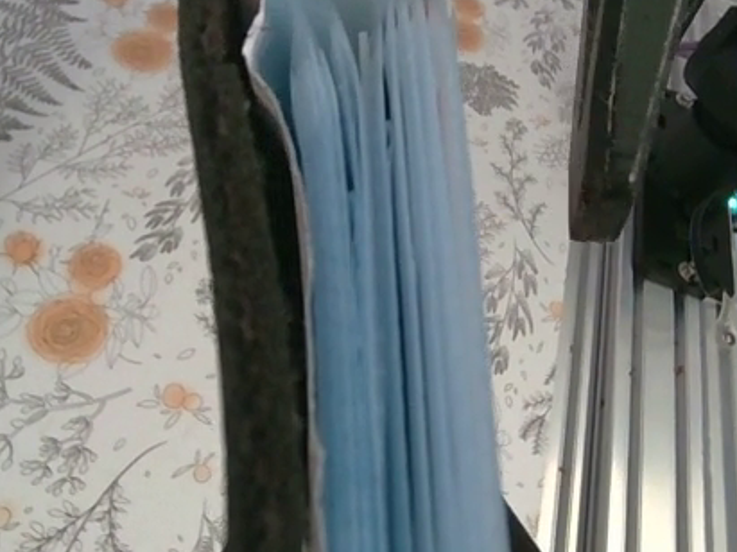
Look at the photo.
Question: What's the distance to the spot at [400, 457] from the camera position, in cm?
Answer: 6.4

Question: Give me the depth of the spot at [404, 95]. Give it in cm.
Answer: 7.0

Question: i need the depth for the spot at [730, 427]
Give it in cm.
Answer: 47.4

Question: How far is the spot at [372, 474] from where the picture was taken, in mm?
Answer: 63

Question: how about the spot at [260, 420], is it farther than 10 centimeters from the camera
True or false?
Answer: false

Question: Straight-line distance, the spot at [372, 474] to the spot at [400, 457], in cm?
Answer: 0.3

